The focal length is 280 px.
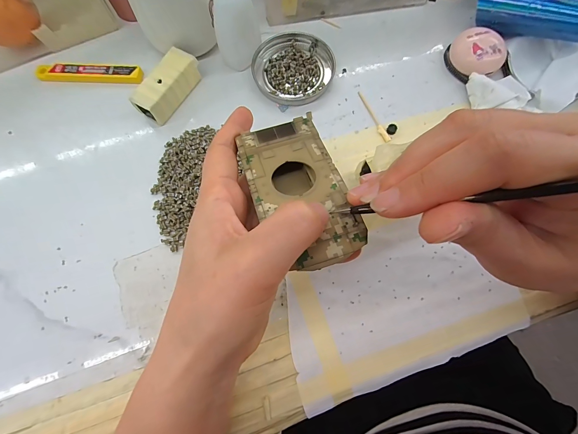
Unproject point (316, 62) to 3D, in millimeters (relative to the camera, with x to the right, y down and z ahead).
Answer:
(28, -154, 279)

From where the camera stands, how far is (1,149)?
0.855 feet

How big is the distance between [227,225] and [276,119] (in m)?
0.165

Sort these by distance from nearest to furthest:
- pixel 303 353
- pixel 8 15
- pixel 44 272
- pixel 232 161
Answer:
pixel 232 161
pixel 303 353
pixel 44 272
pixel 8 15

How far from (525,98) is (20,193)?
0.454 metres

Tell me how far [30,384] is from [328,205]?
0.258 metres

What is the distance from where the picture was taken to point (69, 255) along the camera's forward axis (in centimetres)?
23.4

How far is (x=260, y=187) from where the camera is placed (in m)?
0.155

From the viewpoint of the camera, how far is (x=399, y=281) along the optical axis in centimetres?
22.2

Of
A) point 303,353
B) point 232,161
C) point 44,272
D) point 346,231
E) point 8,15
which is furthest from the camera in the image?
point 8,15

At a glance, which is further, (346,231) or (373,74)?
(373,74)

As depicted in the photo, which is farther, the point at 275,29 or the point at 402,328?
the point at 275,29

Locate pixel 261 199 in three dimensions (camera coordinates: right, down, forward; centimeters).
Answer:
(-1.5, -1.0, 15.0)

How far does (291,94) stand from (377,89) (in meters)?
0.084

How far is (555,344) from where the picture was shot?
0.393 m

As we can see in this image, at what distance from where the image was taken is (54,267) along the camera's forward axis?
0.755 feet

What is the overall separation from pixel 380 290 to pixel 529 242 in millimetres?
124

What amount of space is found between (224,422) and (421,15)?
1.333 ft

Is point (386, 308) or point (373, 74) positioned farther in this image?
point (373, 74)

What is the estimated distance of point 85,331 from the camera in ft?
0.712

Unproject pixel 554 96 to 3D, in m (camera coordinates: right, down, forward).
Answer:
(0.244, -0.111, 0.257)

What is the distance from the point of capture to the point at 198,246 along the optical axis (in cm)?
12.7

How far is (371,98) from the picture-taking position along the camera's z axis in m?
0.269
